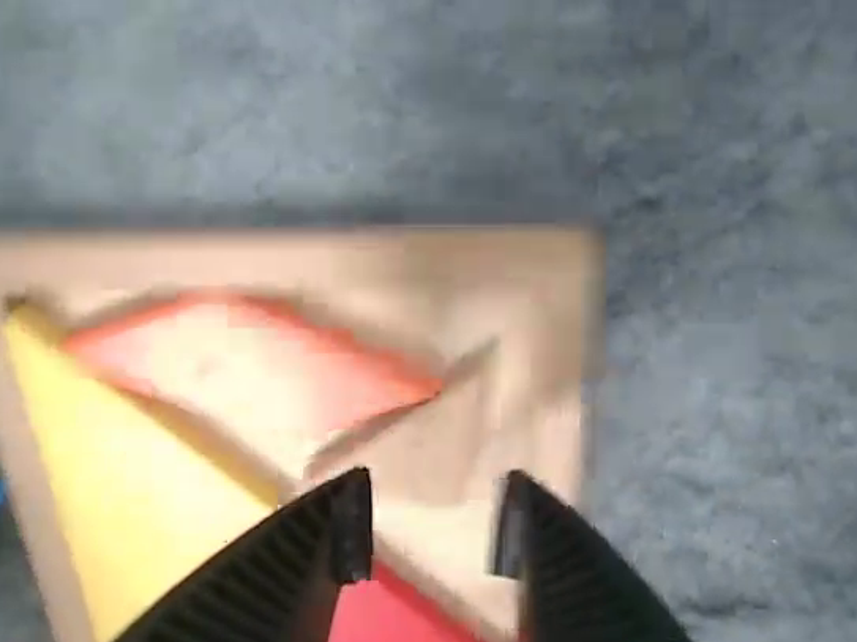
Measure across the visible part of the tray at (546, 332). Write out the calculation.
Real size ≈ 12.4 cm
Edges: (2, 470), (583, 470)
Apparent size = 583 − 2 = 581 px
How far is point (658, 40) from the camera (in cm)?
12.1
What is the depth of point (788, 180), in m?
0.130
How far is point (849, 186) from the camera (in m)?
0.130
